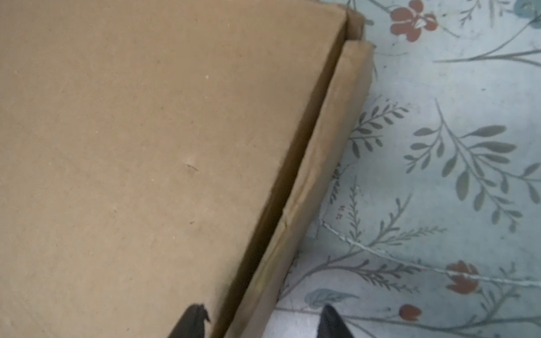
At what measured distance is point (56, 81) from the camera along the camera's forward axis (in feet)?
0.476

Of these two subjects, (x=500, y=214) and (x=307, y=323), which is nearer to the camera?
(x=500, y=214)

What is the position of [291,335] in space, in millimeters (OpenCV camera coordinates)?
(10, 74, 152)

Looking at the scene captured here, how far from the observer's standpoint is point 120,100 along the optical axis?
128 millimetres

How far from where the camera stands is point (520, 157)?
0.396ft

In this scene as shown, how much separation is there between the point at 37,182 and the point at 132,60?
0.076m

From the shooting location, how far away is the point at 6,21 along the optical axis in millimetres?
165

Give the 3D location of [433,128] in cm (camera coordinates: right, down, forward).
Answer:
(7.0, -1.7, 13.2)

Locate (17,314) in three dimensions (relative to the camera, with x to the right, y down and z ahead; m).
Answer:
(-0.122, 0.066, 0.147)

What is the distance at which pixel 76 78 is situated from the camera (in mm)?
139

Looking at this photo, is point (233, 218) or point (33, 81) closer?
point (233, 218)

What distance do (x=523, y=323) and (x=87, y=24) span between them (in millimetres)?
218

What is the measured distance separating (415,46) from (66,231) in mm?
175

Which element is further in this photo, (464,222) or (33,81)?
(33,81)

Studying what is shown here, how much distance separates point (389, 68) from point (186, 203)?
0.346 ft

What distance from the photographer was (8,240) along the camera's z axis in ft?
0.498

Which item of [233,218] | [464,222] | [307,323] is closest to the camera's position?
[233,218]

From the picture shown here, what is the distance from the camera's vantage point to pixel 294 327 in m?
0.151

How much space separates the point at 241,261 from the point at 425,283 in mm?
81

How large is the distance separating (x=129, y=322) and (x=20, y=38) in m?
0.154

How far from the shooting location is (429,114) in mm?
132

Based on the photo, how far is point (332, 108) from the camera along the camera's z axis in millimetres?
95

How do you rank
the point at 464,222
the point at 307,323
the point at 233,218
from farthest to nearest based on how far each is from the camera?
the point at 307,323, the point at 464,222, the point at 233,218
